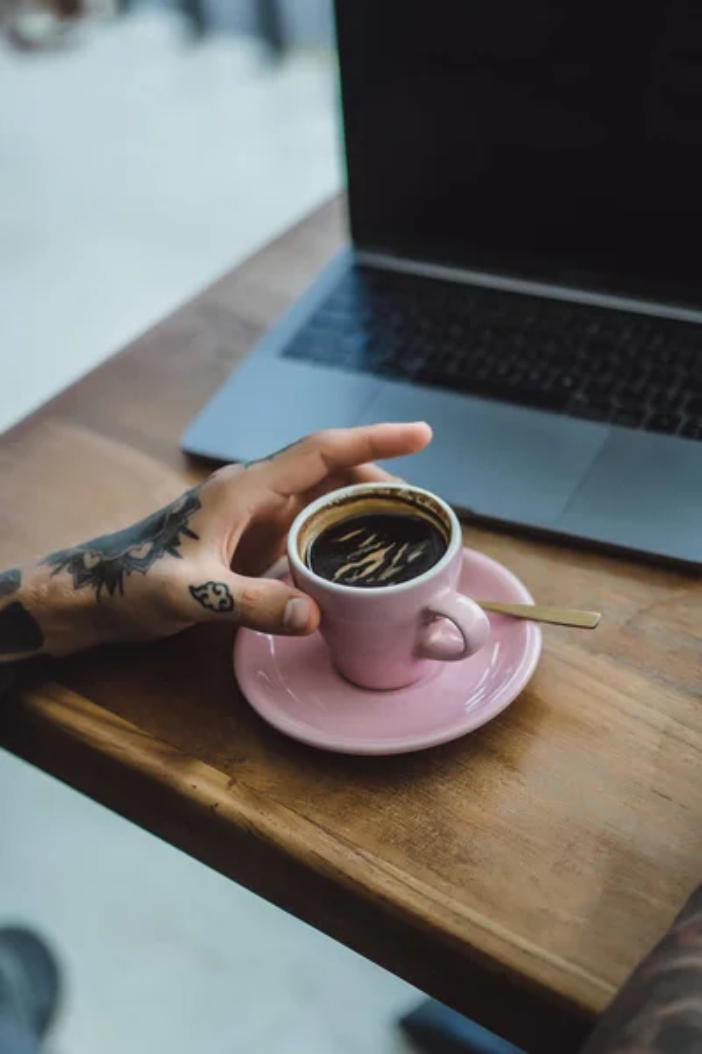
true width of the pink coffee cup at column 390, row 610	75 mm
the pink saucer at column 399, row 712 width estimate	136 mm
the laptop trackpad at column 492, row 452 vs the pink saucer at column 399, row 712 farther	the laptop trackpad
